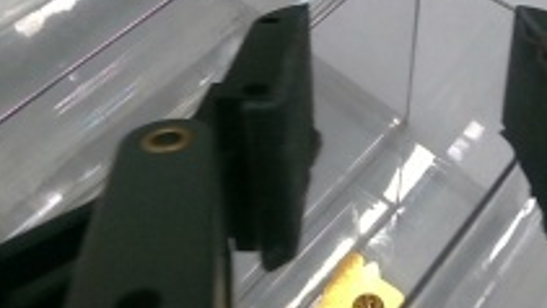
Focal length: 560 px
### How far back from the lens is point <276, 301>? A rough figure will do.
9 inches

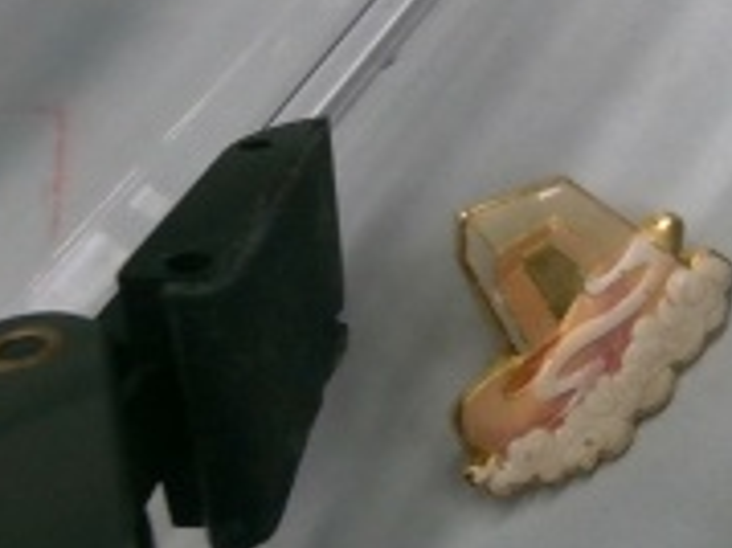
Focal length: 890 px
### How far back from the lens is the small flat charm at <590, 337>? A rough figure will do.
4 inches

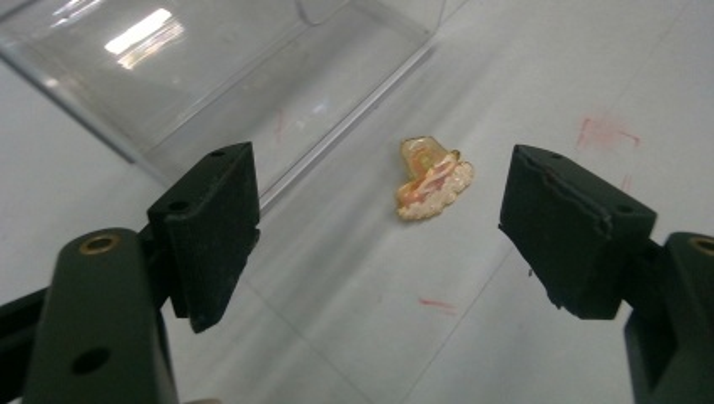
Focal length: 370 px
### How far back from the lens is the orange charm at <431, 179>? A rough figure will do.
6 inches

